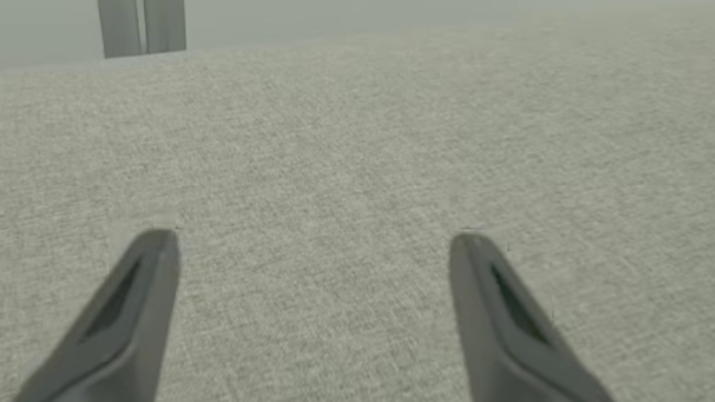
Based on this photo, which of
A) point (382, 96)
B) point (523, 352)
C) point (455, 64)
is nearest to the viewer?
point (523, 352)

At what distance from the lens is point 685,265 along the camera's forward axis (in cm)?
20.3

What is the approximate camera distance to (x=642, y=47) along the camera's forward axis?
1.203ft

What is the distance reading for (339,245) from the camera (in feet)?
0.637

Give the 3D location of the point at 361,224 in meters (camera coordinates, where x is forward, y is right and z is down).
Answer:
(0.203, 0.001, 0.007)

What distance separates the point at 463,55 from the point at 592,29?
0.336ft

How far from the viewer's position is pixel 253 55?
32.9 cm

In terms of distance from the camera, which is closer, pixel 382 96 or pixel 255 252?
pixel 255 252

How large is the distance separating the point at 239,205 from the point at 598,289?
0.105 metres

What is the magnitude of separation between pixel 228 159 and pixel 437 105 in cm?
9.6

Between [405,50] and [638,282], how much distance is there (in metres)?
0.187

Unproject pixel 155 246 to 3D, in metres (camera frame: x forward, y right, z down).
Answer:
(0.097, -0.030, 0.007)

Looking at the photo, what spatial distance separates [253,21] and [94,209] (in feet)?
1.629

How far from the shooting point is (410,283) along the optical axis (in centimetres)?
18.3

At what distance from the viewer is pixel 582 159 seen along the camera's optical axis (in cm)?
25.0

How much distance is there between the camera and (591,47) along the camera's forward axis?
0.363 metres

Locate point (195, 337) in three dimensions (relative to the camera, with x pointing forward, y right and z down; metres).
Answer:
(0.158, -0.039, 0.033)

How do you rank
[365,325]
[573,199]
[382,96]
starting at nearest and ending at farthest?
1. [365,325]
2. [573,199]
3. [382,96]

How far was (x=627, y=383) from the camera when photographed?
16.3cm

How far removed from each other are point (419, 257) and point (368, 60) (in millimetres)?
159

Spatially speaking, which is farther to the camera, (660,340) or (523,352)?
(660,340)

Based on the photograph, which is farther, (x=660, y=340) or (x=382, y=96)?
(x=382, y=96)

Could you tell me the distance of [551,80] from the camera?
314 millimetres
